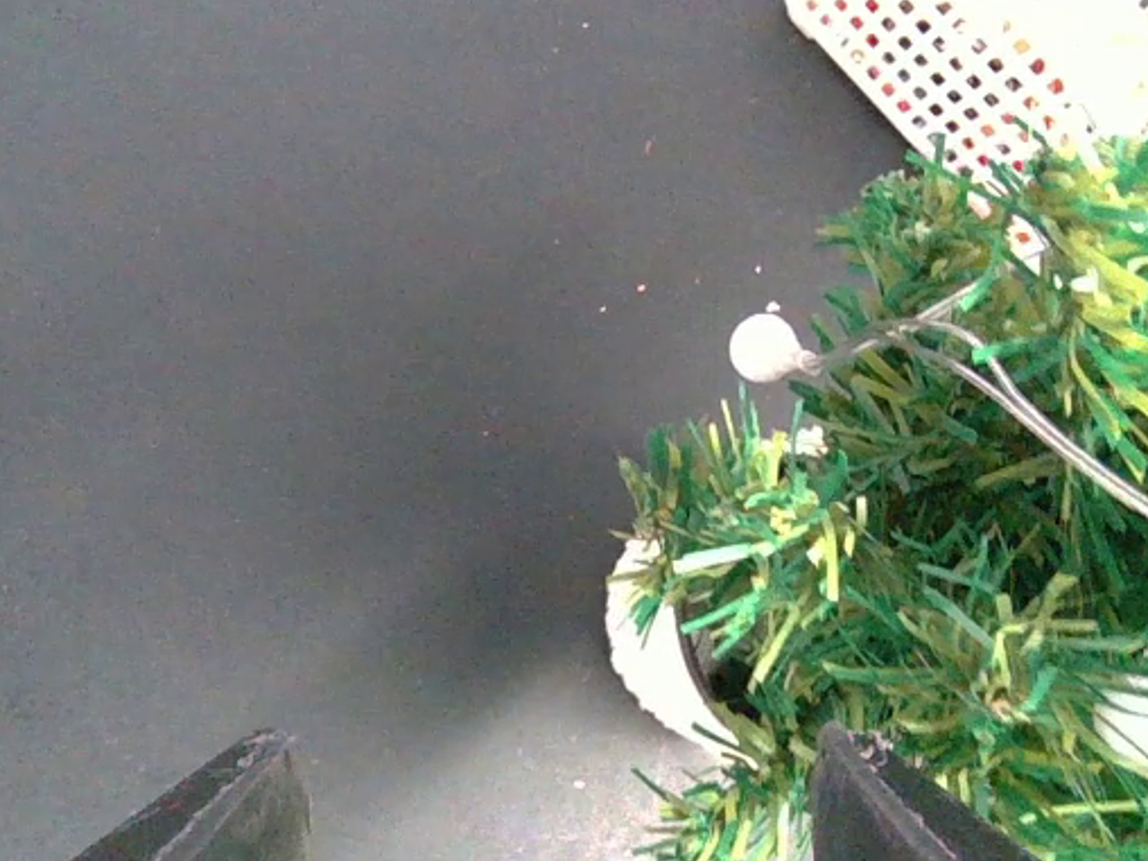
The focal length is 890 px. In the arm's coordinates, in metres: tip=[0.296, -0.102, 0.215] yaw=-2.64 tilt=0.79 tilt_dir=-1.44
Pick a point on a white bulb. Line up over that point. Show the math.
White bulb: pixel (762, 346)
Going straight down, the gripper lands at: (348, 744)
Gap right in the image ≈ 0.072 m
Gap up in the image ≈ 0.090 m
Image right, in the arm's axes = (cos(yaw), sin(yaw)) = (cos(-2.64), sin(-2.64)) = (-0.877, -0.481)
Image up, in the arm's axes = (-sin(yaw), cos(yaw)) = (0.481, -0.877)
Move = gap right × image right + gap up × image up = 0.072 × (-0.877, -0.481) + 0.090 × (0.481, -0.877) = (-0.020, -0.114) m
Goal = tip + move = (0.296, -0.102) + (-0.020, -0.114) = (0.276, -0.216) m
Distance to move = √((-0.020)² + (-0.114)²) = 0.116 m
Lined up before moving (within 0.02 m)? 0.116 ≥ 0.02, so no
